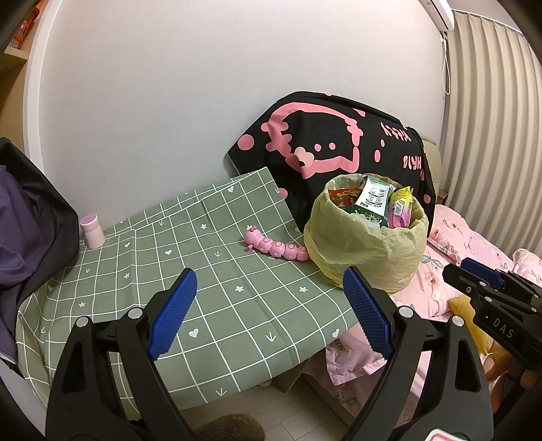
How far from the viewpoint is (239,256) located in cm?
39.8

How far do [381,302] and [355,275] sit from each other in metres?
0.025

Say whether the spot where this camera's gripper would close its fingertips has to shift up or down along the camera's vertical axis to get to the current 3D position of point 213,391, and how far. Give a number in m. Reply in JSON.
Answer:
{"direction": "down", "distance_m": 0.179}

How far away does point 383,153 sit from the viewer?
0.620 meters

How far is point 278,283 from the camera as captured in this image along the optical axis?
13.55 inches

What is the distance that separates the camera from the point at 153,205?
1.540 feet

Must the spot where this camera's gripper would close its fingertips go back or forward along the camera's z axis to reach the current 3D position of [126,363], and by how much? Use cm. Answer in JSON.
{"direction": "back", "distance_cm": 8.8}

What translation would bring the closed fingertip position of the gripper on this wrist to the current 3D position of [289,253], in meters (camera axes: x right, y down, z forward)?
(0.041, 0.034, 0.266)

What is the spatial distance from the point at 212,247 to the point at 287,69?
20.15 inches

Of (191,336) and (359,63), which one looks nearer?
(191,336)

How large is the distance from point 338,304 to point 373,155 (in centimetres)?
49.2

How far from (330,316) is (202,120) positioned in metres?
0.486

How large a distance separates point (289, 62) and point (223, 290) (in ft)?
1.949

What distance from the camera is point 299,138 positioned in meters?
0.487

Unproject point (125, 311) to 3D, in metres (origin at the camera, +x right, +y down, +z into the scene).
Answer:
(-0.225, 0.147, 0.247)

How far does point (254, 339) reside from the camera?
0.247 m

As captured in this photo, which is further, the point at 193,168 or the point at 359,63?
the point at 359,63

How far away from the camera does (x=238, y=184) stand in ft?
1.572

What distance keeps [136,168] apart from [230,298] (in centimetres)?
36.2

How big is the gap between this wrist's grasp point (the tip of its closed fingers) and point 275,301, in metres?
0.202

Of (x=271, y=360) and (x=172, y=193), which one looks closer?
(x=271, y=360)

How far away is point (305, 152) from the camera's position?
0.484m

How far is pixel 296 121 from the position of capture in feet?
1.597

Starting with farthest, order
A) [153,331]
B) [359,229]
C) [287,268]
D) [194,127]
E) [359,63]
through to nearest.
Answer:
1. [359,63]
2. [194,127]
3. [287,268]
4. [359,229]
5. [153,331]

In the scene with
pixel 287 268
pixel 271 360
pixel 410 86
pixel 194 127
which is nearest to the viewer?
pixel 271 360

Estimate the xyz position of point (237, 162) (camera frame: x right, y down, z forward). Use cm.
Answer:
(-7.9, -14.4, 52.2)

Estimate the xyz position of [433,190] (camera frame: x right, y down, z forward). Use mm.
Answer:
(872, -146, 840)
